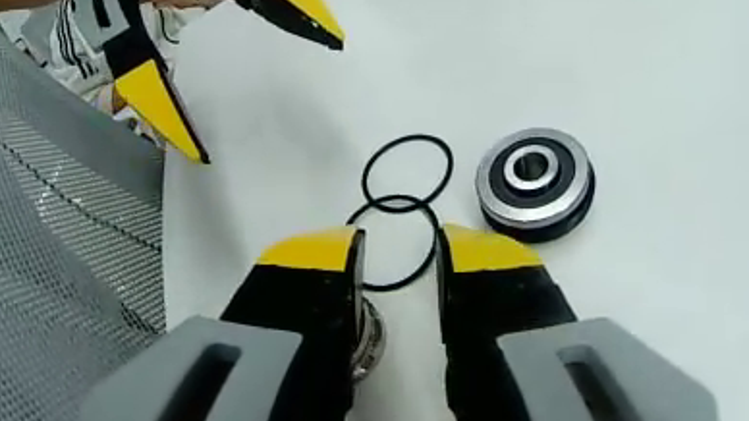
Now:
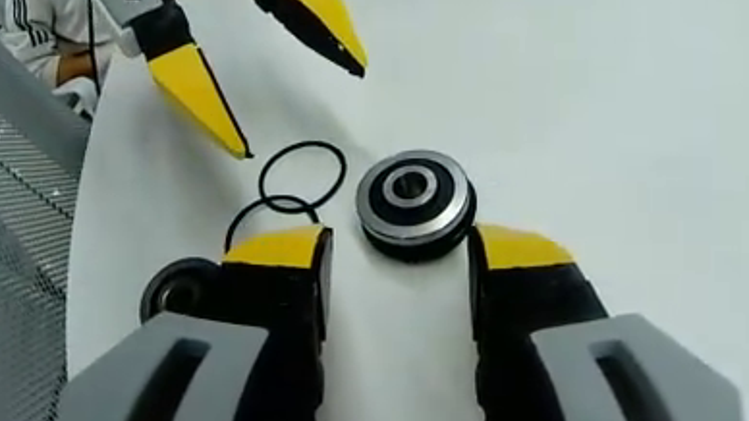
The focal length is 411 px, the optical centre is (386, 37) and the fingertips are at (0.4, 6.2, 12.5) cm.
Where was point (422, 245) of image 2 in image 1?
[548, 226]
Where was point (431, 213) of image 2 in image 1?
[555, 193]
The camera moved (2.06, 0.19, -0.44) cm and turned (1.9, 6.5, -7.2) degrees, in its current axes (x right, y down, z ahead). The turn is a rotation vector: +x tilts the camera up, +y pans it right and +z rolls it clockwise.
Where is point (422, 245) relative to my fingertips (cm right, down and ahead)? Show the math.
In image 1: (548, 226)
Lens distortion: too large to triangulate
Depth ≈ 12.6 cm
Right of the camera ≈ 1.2 cm
Down from the camera ≈ 7.0 cm
Offset = (right, down, depth) - fingertips = (1.2, 7.0, 12.6) - (0.4, 6.2, 12.5) = (0.8, 0.8, 0.1) cm
Between the fingers? yes
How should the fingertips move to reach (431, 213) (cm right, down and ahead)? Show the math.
In image 1: (555, 193)
Lens distortion: too large to triangulate
Depth ≈ 13.1 cm
Right of the camera ≈ 1.5 cm
Down from the camera ≈ 6.0 cm
Offset = (right, down, depth) - fingertips = (1.5, 6.0, 13.1) - (0.4, 6.2, 12.5) = (1.1, -0.2, 0.6) cm
Between the fingers? maybe
